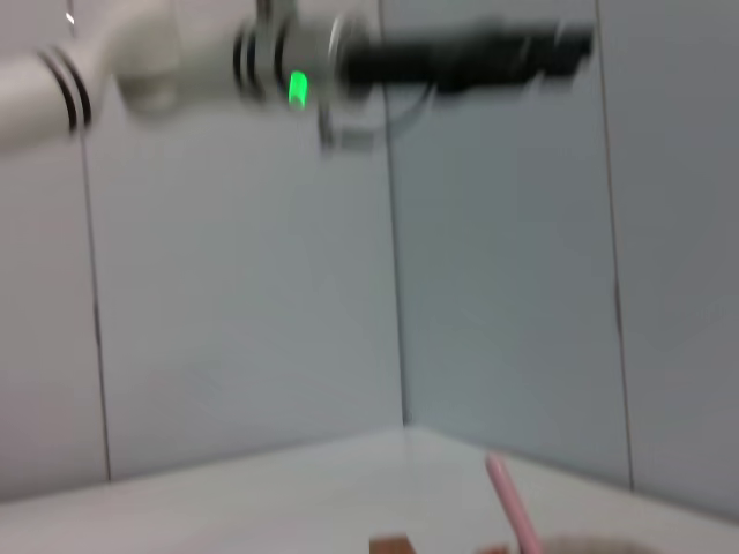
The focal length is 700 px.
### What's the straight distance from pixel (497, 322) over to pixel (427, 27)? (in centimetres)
40.2 cm

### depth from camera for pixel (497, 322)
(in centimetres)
84.9 cm

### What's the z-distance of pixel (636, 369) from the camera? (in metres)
0.688 m

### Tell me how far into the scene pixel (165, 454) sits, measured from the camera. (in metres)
0.850 m

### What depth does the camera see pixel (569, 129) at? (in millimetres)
739 mm

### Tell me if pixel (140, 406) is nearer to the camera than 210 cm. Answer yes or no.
Yes

